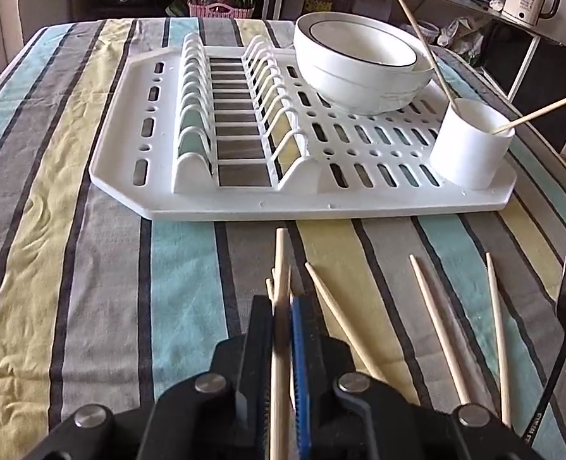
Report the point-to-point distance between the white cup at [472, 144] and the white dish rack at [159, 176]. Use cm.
25.7 cm
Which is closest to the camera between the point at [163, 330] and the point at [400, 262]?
the point at [163, 330]
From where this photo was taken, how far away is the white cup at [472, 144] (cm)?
29.9 cm
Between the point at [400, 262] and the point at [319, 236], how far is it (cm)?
6.3 cm
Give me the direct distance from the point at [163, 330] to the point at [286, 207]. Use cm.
12.1 cm
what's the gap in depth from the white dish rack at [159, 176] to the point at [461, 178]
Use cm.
4.7 cm
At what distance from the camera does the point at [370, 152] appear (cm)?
35.2 cm
